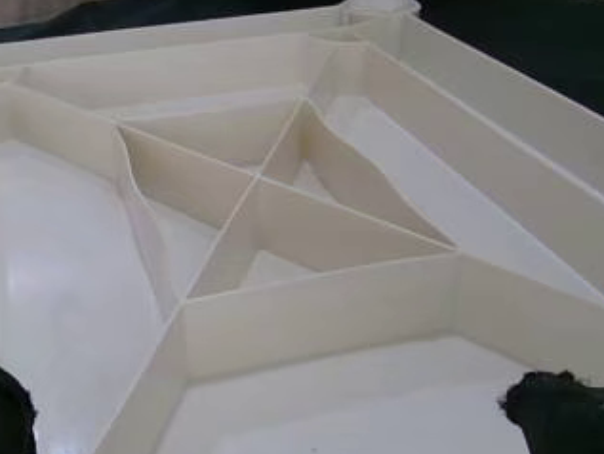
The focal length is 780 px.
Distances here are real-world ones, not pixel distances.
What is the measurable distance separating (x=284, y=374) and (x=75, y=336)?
0.073 m

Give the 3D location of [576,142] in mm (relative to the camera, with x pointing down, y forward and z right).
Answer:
(-36, 360, 120)

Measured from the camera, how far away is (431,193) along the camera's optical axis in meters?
0.360

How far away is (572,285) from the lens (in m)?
0.293

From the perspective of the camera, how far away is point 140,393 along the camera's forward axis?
20.7 cm

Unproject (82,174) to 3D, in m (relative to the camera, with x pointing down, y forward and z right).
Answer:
(-0.026, 0.380, -0.109)

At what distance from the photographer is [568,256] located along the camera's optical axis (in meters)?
0.308

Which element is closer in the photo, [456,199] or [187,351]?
[187,351]

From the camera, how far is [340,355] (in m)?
0.253

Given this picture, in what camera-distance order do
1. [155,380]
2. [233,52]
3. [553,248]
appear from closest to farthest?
[155,380]
[553,248]
[233,52]

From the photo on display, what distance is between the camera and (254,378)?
9.48 inches

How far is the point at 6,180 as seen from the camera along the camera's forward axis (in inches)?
14.83

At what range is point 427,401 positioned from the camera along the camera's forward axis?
9.26 inches

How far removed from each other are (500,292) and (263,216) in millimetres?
100

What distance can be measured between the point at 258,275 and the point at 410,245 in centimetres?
5.9

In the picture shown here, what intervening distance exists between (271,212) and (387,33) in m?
0.252

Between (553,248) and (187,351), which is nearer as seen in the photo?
(187,351)

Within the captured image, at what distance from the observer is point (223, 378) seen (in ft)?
0.788

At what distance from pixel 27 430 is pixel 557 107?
0.333 metres

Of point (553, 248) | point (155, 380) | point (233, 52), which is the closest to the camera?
point (155, 380)

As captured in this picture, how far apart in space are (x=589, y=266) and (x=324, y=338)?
112 mm

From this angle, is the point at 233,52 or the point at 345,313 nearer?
the point at 345,313

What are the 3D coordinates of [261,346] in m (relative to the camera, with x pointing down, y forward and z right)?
(0.038, 0.244, -0.013)
